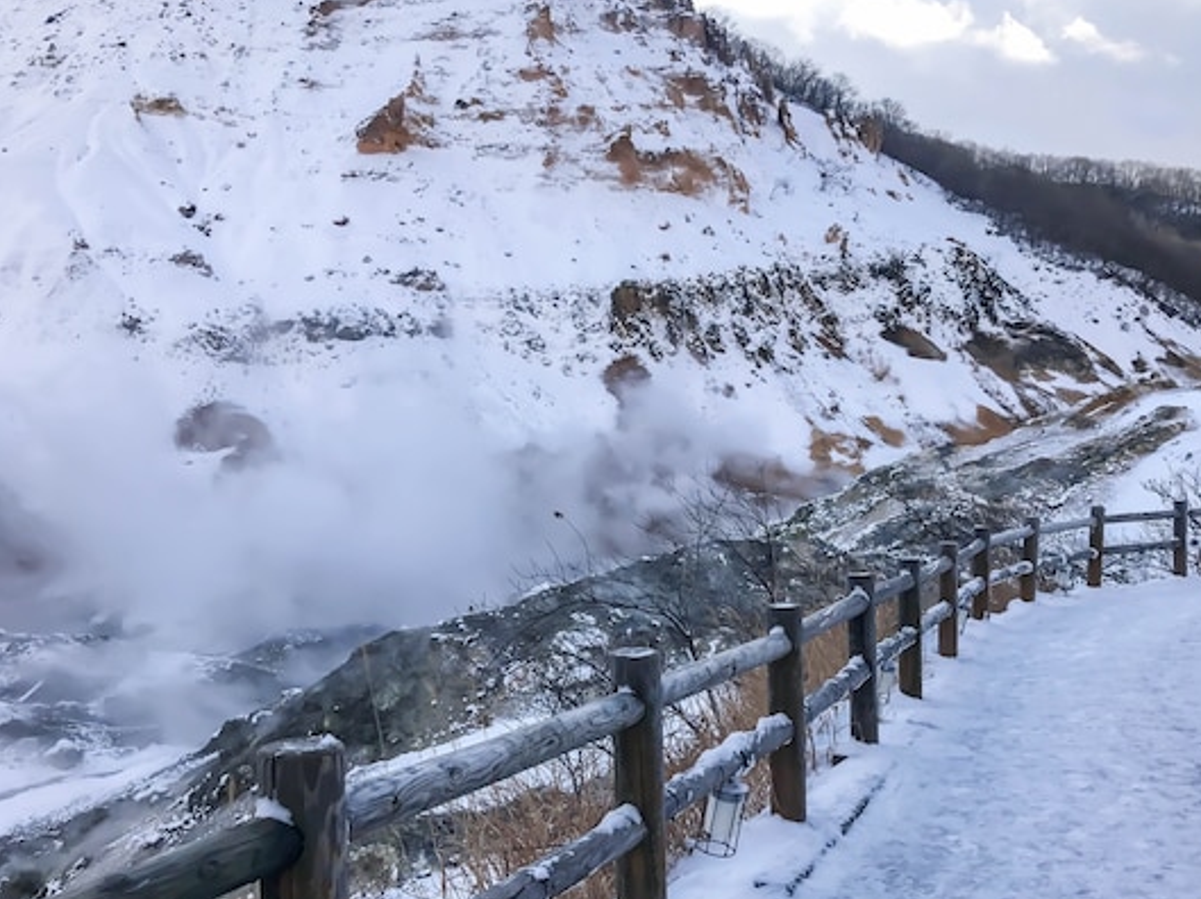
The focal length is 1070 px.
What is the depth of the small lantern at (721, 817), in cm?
469.1
